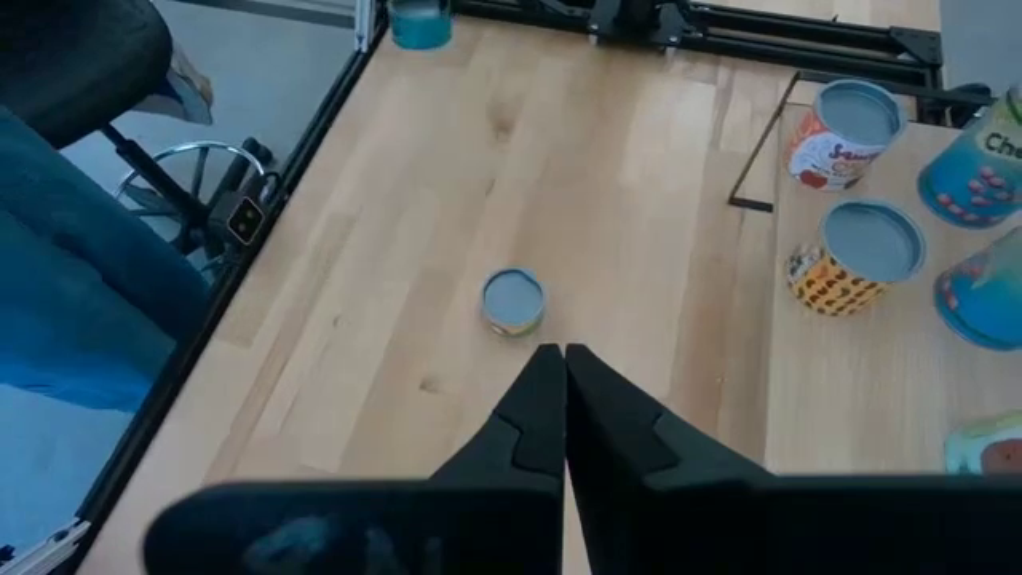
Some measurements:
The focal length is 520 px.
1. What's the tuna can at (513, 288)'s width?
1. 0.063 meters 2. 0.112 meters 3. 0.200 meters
1. 0.063 meters
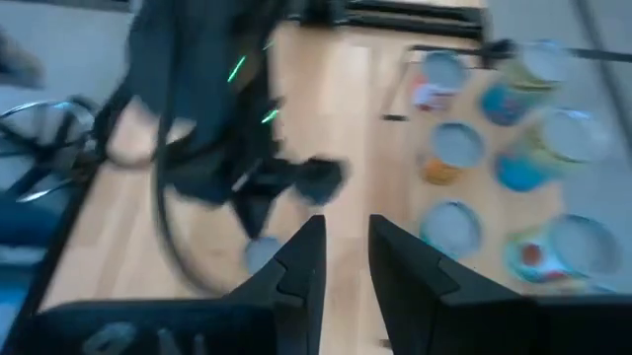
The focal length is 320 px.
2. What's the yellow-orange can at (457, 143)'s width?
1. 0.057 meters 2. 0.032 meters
1. 0.057 meters
